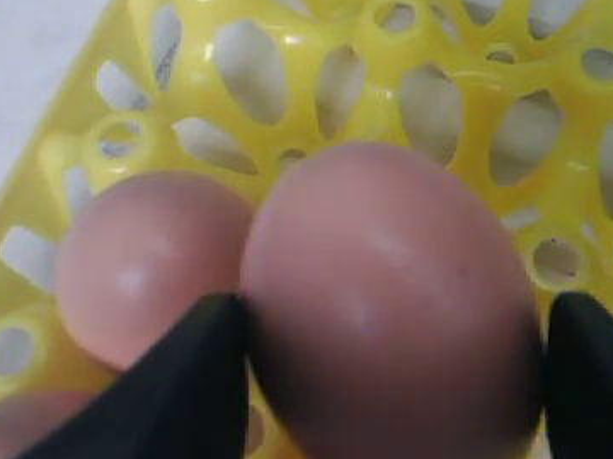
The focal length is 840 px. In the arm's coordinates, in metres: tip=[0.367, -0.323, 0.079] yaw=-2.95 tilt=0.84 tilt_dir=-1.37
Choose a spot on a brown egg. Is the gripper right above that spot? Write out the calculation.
Brown egg: at (385, 284)
Going straight down, the gripper lands at: (396, 358)
Gap right in the image ≈ -0.001 m
Gap up in the image ≈ 0.005 m
Image right, in the arm's axes = (cos(yaw), sin(yaw)) = (cos(-2.95), sin(-2.95)) = (-0.982, -0.190)
Image up, in the arm's axes = (-sin(yaw), cos(yaw)) = (0.190, -0.982)
Move = gap right · image right + gap up · image up = -0.001 · (-0.982, -0.190) + 0.005 · (0.190, -0.982) = (0.002, -0.005) m
Target = tip + move = (0.367, -0.323) + (0.002, -0.005) = (0.369, -0.328) m
Distance to move = √(0.002² + (-0.005)²) = 0.005 m
Lined up (within 0.02 m)? 0.005 < 0.02, so yes
